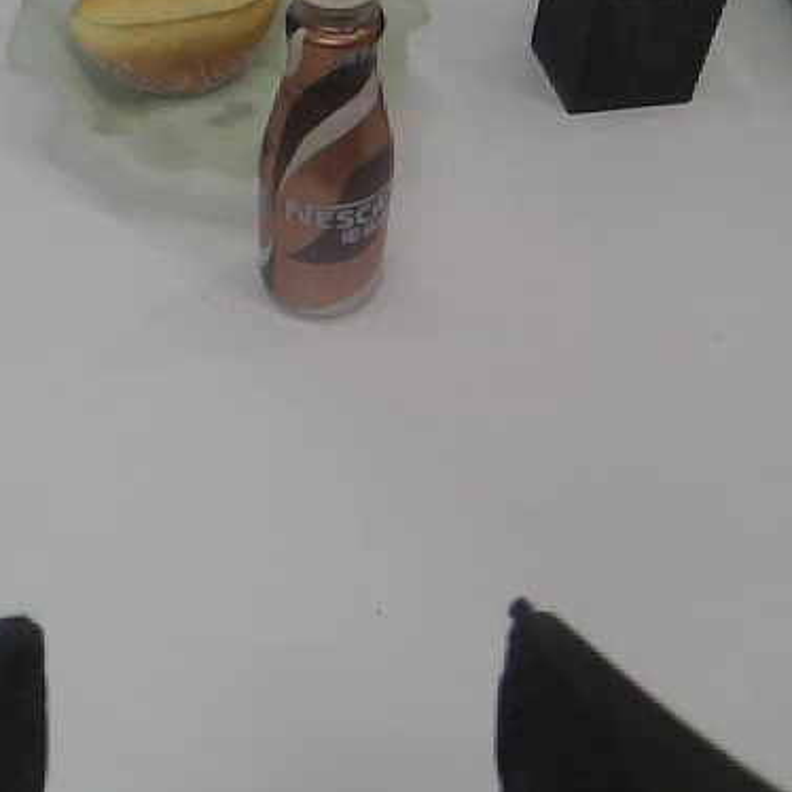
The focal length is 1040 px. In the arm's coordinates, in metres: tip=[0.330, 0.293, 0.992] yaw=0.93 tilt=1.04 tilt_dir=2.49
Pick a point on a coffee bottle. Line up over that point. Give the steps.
Coffee bottle: pixel (327, 172)
Going straight down, the gripper lands: below the picture
Error right in the picture ≈ 0.029 m
Error up in the picture ≈ 0.287 m
Picture right, in the arm's axes = (cos(yaw), sin(yaw)) = (cos(0.93), sin(0.93)) = (0.598, 0.802)
Picture up, in the arm's axes = (-sin(yaw), cos(yaw)) = (-0.802, 0.598)
Move = error right × picture right + error up × picture up = 0.029 × (0.598, 0.802) + 0.287 × (-0.802, 0.598) = (-0.213, 0.195) m
Goal = tip + move = (0.330, 0.293) + (-0.213, 0.195) = (0.117, 0.488) m
Length of the move = √((-0.213)² + 0.195²) = 0.289 m
Lined up already (within 0.02 m)? 0.289 ≥ 0.02, so no
